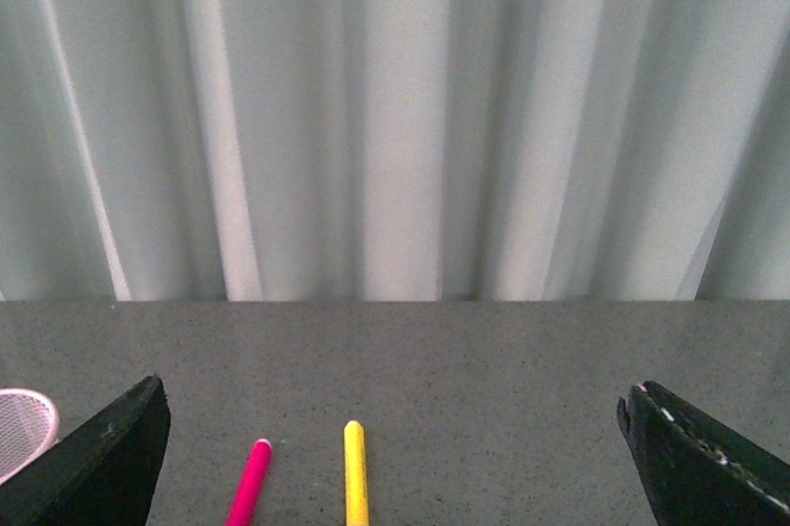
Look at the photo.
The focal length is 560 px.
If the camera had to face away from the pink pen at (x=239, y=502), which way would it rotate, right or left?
right
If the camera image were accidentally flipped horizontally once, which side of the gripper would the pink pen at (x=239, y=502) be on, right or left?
right
